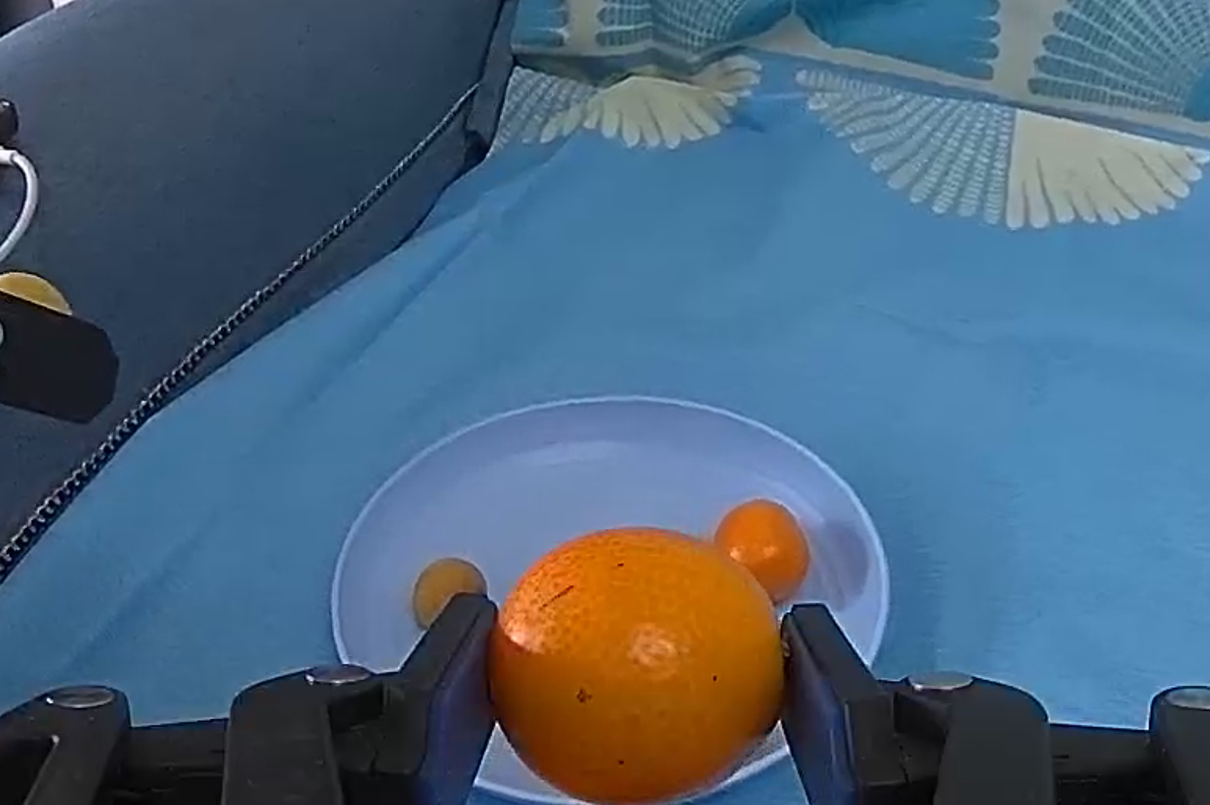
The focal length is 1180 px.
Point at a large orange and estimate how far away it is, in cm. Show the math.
Location: (637, 666)
Edges: (489, 667), (784, 667)
Apparent size = 784 - 489 = 295 px
Real size: about 3.1 cm
Depth = focal length * real size / apparent size = 1180 * 3.1 / 295 = 12.4 cm
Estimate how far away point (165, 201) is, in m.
0.485
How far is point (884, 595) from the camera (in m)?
0.391
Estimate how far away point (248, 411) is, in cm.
49.5
